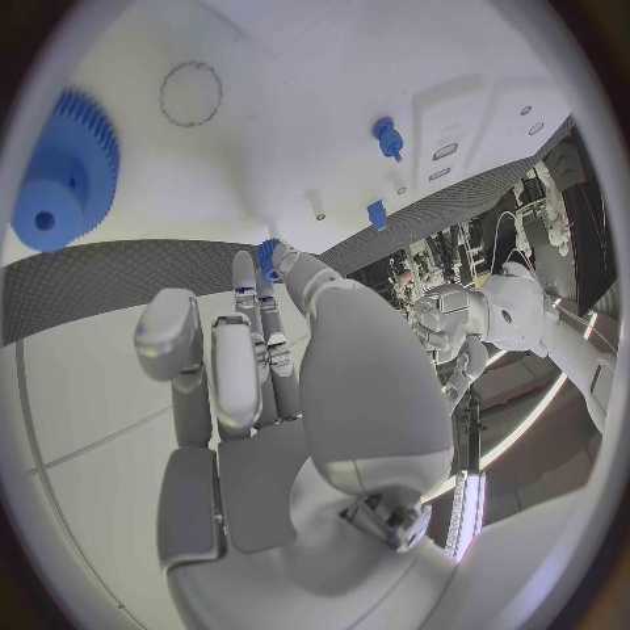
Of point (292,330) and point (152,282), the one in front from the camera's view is point (152,282).
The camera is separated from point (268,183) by 10.2 centimetres.
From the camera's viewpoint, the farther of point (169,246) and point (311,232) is point (311,232).
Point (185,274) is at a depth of 17.9 centimetres.
